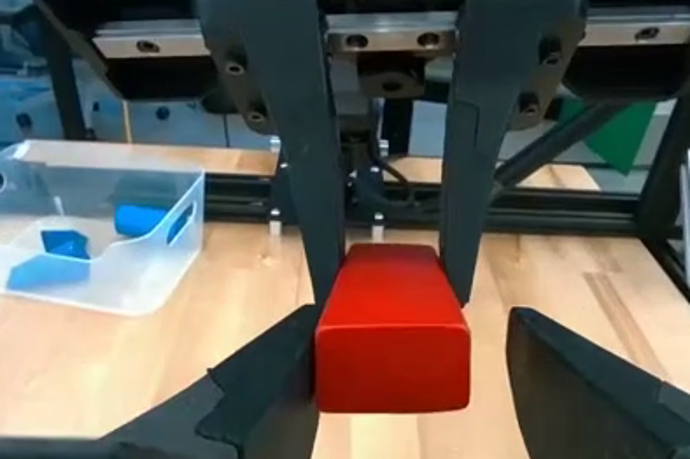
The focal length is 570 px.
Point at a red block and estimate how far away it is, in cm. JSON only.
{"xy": [393, 331], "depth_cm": 9.4}
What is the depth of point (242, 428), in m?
0.061
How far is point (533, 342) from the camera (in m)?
0.088
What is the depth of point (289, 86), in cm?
14.6
